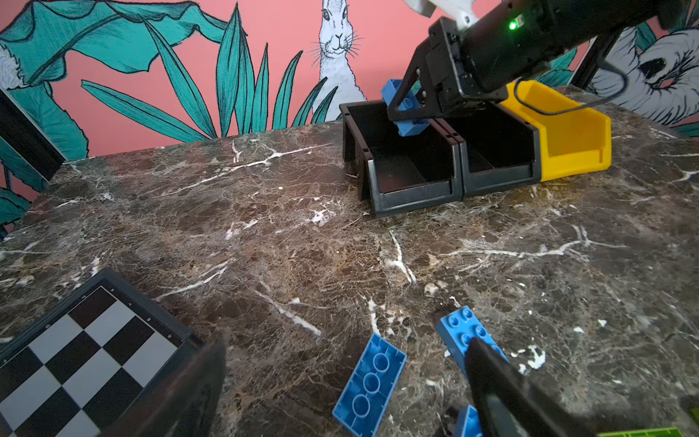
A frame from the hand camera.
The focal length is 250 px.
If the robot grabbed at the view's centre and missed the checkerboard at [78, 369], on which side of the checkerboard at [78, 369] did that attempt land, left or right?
Right.
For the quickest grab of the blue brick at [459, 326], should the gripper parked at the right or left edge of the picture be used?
Right.
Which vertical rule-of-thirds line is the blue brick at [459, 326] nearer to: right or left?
Right.
